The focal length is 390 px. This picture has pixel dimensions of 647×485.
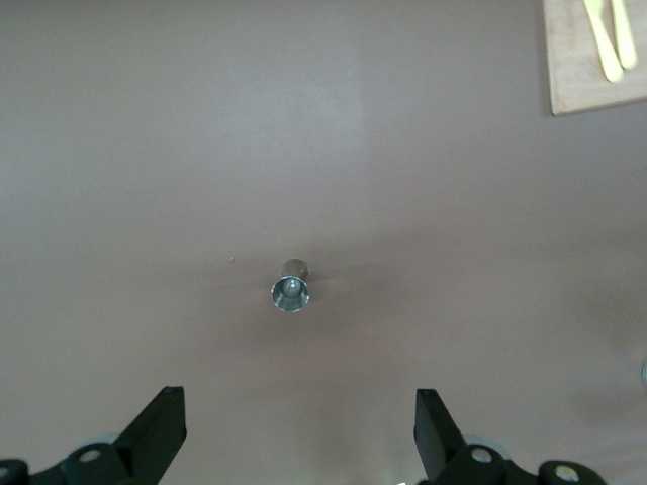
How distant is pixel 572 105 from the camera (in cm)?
57.1

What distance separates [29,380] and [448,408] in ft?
2.270

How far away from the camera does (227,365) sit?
25.06 inches

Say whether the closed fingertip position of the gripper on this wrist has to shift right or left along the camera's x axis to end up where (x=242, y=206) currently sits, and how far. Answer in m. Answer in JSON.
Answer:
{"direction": "left", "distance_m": 0.116}

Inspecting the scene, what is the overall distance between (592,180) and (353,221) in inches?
14.94

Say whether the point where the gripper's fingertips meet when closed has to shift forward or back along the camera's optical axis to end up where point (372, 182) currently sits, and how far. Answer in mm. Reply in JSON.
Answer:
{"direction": "forward", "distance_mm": 424}

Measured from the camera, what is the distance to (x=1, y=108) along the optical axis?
538 mm

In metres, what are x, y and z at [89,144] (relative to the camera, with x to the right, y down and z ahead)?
(-0.340, -0.146, 0.555)

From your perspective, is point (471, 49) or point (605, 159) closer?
point (471, 49)

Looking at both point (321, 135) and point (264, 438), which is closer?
point (321, 135)

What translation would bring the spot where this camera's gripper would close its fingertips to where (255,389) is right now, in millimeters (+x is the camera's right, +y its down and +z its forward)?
(-109, 175, 483)

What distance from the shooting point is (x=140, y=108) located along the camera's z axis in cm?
54.9

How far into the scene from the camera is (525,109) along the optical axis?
57.7cm

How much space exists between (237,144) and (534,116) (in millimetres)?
442

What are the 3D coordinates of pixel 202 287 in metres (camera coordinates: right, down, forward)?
(-0.193, 0.063, 0.607)

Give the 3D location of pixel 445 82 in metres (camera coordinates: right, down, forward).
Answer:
(0.171, -0.238, 0.563)

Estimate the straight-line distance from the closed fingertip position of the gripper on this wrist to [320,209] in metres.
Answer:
0.444

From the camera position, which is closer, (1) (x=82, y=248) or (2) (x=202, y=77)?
(2) (x=202, y=77)

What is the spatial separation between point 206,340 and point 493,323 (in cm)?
47.0

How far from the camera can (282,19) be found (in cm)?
53.5

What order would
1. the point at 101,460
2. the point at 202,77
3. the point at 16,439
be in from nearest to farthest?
the point at 101,460 < the point at 202,77 < the point at 16,439

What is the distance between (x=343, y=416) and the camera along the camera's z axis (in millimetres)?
667

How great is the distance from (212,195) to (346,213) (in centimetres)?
20.0

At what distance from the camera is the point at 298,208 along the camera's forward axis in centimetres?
59.0

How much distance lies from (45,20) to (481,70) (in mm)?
602

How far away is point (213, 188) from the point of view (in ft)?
1.893

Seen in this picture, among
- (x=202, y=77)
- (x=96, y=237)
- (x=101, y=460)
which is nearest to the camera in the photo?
(x=101, y=460)
